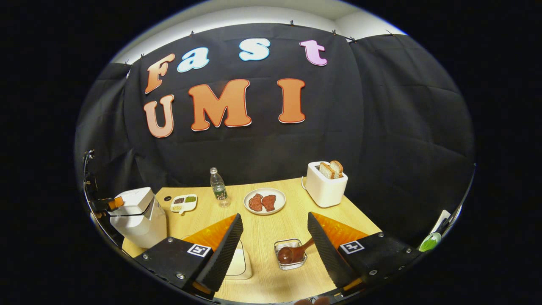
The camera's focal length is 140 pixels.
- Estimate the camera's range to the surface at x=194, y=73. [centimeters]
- ~57.8 cm
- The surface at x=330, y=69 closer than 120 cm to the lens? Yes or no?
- yes
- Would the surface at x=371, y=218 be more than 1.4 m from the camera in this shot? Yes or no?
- no
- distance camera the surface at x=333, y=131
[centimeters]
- ~81.5 cm
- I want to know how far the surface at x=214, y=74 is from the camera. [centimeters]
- ~60.4 cm
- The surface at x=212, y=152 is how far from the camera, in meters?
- ~0.778 m
